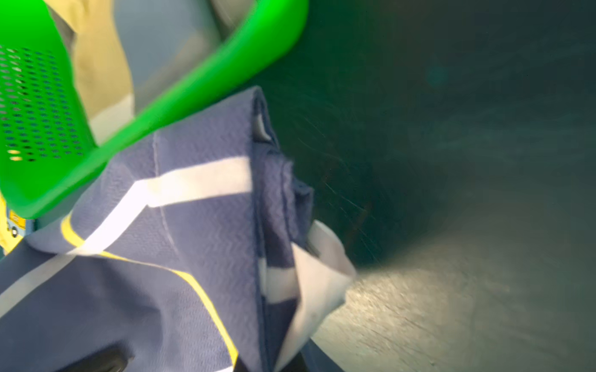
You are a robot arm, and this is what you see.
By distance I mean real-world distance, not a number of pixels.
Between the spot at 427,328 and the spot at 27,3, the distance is 49.6 cm.
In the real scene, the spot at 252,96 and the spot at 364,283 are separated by 17.3 cm, point to point.
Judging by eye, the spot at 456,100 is 18.9 cm from the camera.
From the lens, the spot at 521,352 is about 19.2 cm away.
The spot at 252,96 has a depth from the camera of 9.0 cm.
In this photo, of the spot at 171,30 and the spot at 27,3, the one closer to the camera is the spot at 171,30.
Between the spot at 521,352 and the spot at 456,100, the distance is 14.6 cm.
